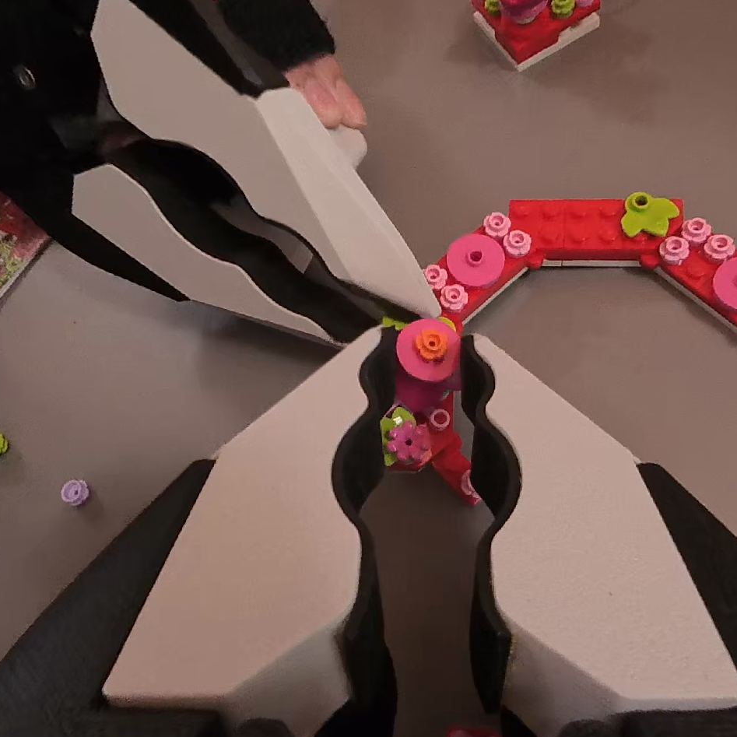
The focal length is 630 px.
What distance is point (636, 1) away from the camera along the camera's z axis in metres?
0.214

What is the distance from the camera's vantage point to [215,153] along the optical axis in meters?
0.155

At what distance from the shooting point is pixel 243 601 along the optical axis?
0.245 feet

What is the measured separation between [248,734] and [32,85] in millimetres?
164

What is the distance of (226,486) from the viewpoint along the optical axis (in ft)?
0.305

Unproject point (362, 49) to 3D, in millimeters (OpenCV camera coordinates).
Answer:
(-1, -120, 244)

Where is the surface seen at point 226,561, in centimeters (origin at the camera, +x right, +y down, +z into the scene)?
(-1.8, 2.5, 8.0)

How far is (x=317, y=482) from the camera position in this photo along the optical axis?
0.302ft

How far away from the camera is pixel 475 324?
0.602 ft

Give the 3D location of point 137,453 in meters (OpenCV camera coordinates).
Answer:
(-0.070, 0.027, 0.201)

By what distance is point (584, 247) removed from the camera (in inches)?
6.81

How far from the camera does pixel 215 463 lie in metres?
0.099

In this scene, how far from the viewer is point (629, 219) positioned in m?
0.170
